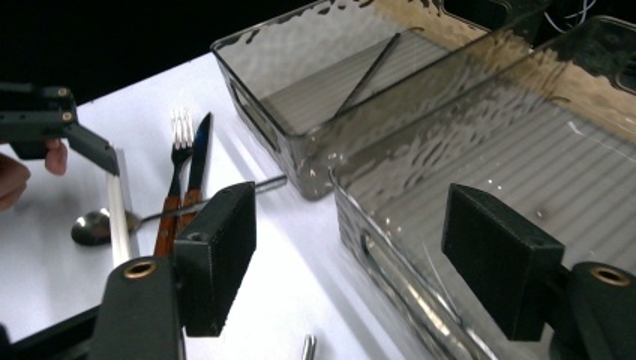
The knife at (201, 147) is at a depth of 31.7 centimeters.
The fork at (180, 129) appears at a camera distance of 33.4 centimeters.
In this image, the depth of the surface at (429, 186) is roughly 26.1 centimeters.
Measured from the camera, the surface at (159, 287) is 6.0 centimeters away.
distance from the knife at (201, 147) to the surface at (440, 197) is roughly 22.3 centimeters
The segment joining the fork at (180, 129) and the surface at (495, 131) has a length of 30.1 centimeters.
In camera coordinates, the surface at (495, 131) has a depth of 28.4 centimeters.
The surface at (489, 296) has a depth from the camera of 8.2 centimeters.
